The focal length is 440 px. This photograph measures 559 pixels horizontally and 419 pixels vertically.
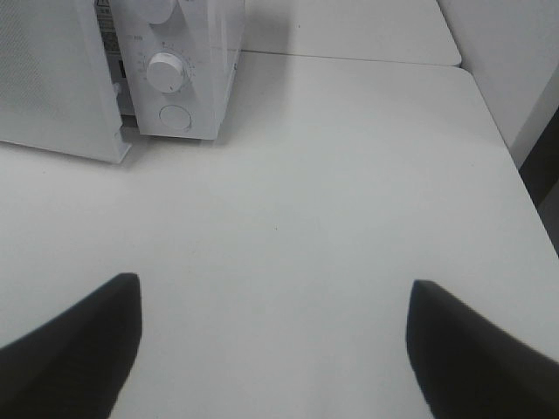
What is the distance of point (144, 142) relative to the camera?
0.528 meters

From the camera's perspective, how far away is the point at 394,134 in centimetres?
55.8

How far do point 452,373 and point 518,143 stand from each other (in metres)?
0.534

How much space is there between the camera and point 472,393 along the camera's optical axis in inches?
3.60

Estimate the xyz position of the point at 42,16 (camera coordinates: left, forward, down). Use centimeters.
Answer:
(20.5, 38.0, -15.3)

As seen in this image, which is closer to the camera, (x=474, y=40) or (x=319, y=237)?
(x=319, y=237)

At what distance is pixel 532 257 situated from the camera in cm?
43.3

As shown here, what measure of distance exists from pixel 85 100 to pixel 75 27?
0.252ft

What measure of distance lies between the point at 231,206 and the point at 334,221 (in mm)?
109

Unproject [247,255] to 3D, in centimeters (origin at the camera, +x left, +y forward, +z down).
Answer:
(3.1, 41.8, 5.9)

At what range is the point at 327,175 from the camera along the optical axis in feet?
1.647

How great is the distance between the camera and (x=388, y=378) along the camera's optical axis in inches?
13.50

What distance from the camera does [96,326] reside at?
8.8cm

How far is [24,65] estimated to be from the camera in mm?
421

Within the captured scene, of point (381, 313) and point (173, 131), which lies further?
point (173, 131)

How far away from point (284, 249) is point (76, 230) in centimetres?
20.4

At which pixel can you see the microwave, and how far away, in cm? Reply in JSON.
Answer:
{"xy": [188, 53], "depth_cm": 44.0}

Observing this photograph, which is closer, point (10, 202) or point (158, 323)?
point (158, 323)
